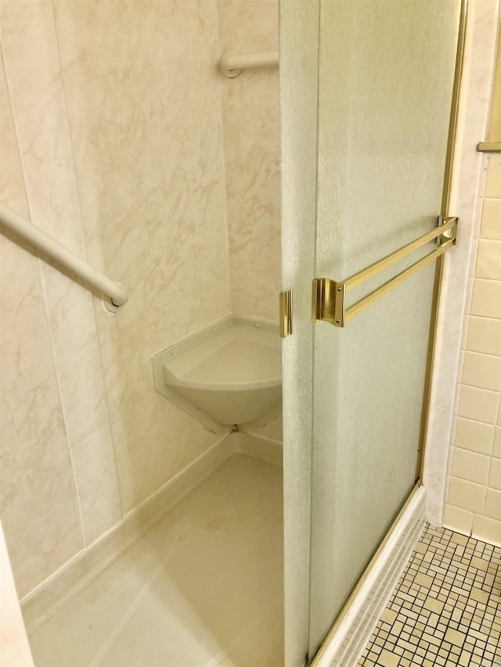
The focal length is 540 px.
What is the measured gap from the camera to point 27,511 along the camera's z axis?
132 centimetres

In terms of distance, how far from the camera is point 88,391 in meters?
1.42

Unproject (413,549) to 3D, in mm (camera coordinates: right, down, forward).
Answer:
(466, 617, 1531)

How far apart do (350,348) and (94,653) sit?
0.97 meters

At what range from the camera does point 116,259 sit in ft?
4.72

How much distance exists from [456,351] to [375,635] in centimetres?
73

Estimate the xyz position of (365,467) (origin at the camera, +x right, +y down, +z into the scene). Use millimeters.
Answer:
(252, 294, 1177)

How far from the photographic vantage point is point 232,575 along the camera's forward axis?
58.9 inches

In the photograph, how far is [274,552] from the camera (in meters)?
1.58

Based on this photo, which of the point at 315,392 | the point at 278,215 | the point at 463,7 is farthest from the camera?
the point at 278,215

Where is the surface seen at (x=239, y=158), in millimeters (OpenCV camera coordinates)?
(-36, -563, 1723)

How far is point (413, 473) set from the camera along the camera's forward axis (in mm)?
1578

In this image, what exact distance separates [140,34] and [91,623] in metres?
1.52

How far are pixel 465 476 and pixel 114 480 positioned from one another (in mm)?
1008

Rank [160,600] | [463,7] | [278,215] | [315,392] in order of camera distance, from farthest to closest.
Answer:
[278,215]
[160,600]
[463,7]
[315,392]

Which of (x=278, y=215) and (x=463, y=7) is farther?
(x=278, y=215)

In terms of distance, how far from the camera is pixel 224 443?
2008 mm

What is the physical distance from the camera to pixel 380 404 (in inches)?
46.6

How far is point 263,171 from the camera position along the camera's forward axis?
1688 millimetres

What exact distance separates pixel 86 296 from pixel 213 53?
861mm

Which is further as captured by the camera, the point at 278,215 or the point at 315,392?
the point at 278,215

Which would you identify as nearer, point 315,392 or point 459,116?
point 315,392

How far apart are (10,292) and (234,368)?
2.32 ft
